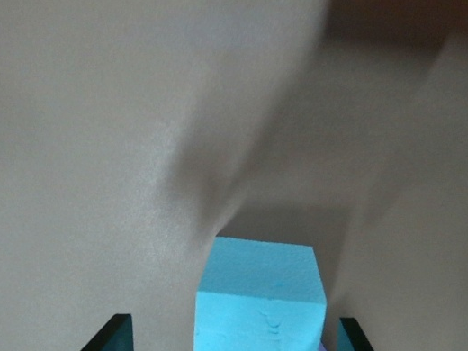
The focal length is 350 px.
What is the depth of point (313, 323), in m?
0.15
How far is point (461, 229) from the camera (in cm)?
20.3
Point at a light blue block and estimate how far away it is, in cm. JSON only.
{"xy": [261, 302], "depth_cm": 15.2}
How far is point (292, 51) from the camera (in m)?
0.18
